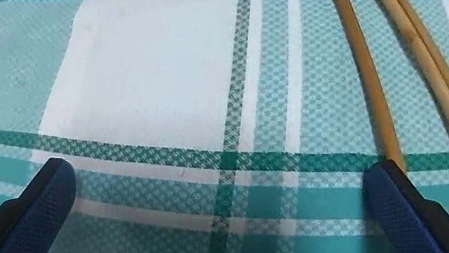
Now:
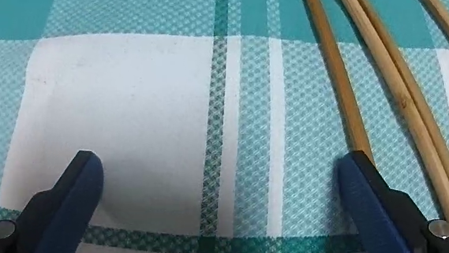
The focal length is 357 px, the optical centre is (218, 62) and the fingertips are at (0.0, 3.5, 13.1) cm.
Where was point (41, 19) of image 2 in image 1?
out of view
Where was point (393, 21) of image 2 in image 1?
out of view
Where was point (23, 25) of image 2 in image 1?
out of view
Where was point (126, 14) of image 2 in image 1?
out of view
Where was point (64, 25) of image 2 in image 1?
out of view
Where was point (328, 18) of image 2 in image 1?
out of view
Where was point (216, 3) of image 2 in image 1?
out of view
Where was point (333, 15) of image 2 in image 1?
out of view
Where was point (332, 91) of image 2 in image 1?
[343, 28]
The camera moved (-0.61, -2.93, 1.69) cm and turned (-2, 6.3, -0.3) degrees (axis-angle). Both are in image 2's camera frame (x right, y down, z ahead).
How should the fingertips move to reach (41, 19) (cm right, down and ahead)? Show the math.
Same point in image 1: out of view, so can't triangulate
Depth by eye: about 14.9 cm
Right of the camera: about -8.1 cm
Down from the camera: about -2.0 cm
From the fingertips = (right, down, depth) - fingertips = (-8.1, -2.0, 14.9) - (0.0, 3.5, 13.1) = (-8.1, -5.5, 1.8) cm
Between the fingers? no
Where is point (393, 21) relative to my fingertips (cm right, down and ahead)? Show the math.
Same point in image 1: out of view, so can't triangulate
Depth by eye: about 14.4 cm
Right of the camera: about 7.7 cm
Down from the camera: about -1.8 cm
From the fingertips = (right, down, depth) - fingertips = (7.7, -1.8, 14.4) - (0.0, 3.5, 13.1) = (7.7, -5.3, 1.3) cm
Between the fingers? no
